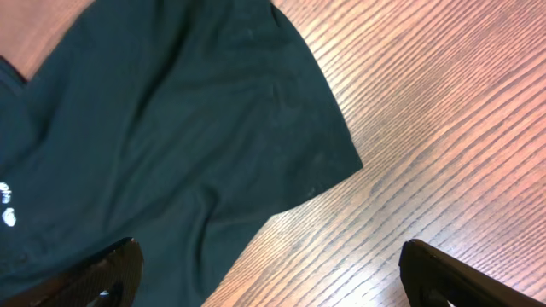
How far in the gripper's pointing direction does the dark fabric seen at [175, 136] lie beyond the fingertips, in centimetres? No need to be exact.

22 centimetres

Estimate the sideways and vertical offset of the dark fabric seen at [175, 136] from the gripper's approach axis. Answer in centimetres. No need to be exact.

Left: 11 centimetres, down: 4 centimetres

